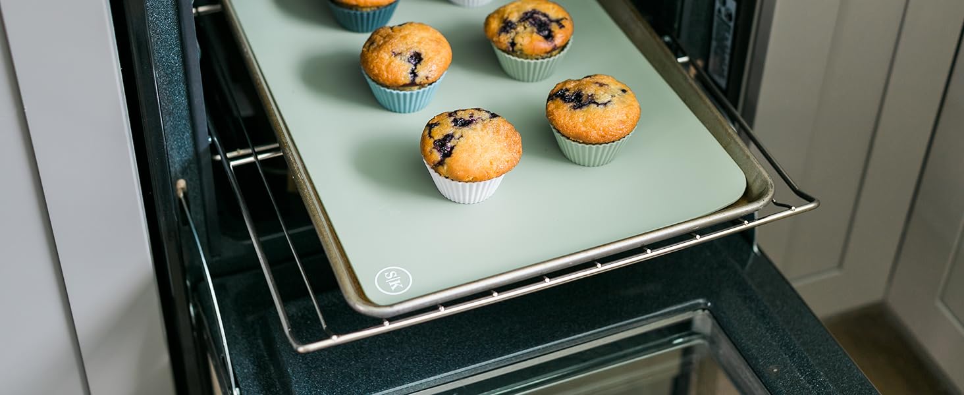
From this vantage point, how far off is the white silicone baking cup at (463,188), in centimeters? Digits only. 116.1
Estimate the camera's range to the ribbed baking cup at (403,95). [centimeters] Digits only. 122.6
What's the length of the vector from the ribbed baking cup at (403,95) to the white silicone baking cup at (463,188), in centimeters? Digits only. 11.3
